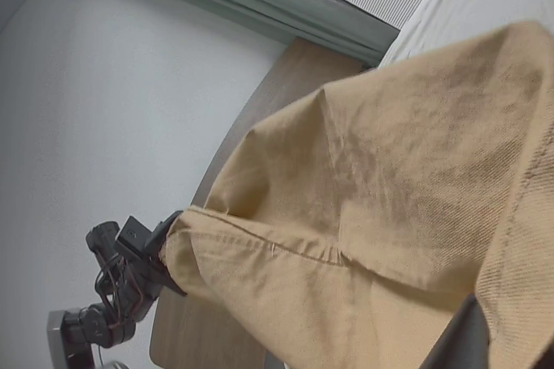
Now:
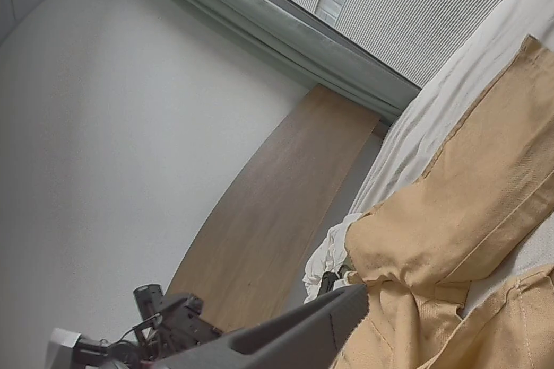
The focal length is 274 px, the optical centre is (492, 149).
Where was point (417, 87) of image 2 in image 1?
[396, 28]
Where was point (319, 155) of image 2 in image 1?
hidden
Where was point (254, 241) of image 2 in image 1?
hidden
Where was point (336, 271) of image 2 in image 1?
hidden
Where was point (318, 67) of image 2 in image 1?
[293, 23]
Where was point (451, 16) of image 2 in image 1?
out of view
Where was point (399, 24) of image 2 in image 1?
out of view
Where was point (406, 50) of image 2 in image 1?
out of view
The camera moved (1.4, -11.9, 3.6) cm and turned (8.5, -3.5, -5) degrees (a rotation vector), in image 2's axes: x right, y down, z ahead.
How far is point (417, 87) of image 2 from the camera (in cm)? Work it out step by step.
Same point in image 1: (396, 28)
Lens distortion: too large to triangulate
Depth ≈ 139.5 cm
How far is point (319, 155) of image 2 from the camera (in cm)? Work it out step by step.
Same point in image 1: hidden, so can't triangulate
Depth ≈ 110.5 cm
